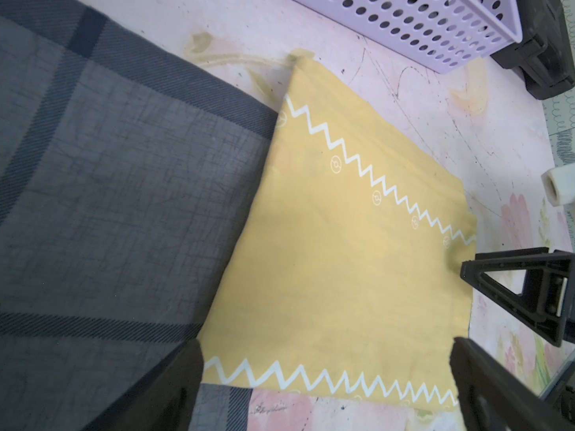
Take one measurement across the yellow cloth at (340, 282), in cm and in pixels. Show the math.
Real size ~ 19.8 cm
Opposite edges: (323, 395), (369, 105)
Size in pixels = sqrt((369 - 323)**2 + (395 - 105)**2) = 294 px
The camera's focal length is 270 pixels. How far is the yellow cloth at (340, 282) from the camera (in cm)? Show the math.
Distance from the camera = focal length * real size / size in pixels = 270 * 19.8 / 294 = 18.2 cm
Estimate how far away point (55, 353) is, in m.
0.106
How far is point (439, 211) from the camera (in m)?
0.257
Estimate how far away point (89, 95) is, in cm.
12.1
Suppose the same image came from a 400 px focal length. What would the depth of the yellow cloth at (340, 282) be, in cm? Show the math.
Distance from the camera = focal length * real size / size in pixels = 400 * 19.8 / 294 = 26.9 cm
